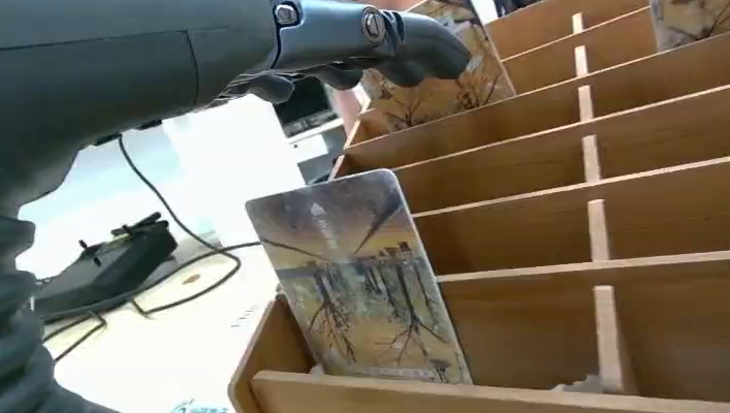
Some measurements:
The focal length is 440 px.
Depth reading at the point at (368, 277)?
4.7 inches or so.
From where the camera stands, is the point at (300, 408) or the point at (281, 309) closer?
That would be the point at (300, 408).
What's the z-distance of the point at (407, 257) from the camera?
Approximately 4.4 inches.
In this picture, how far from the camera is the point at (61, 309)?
The point at (61, 309) sits about 19.2 inches away.
